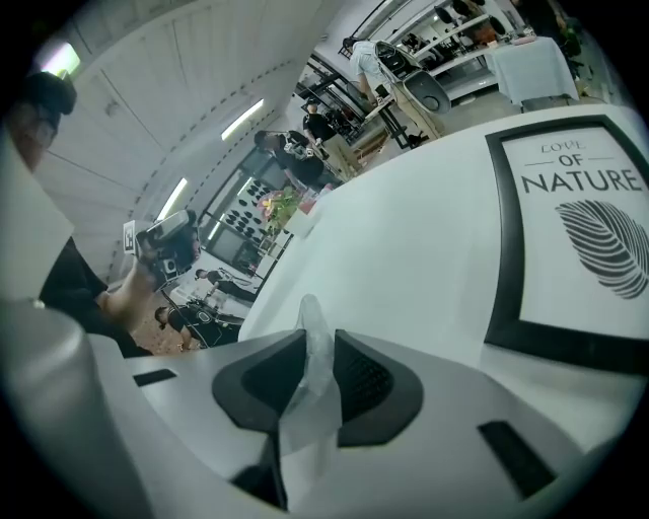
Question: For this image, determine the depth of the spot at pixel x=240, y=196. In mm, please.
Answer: That's 3770 mm.

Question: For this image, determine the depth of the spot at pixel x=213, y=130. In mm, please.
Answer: That's 2004 mm.

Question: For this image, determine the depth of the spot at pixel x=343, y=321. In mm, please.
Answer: That's 153 mm.

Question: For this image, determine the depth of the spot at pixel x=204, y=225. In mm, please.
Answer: That's 3458 mm.

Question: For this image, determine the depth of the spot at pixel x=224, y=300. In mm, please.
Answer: That's 2944 mm.

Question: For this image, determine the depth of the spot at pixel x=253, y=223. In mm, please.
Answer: That's 4009 mm.

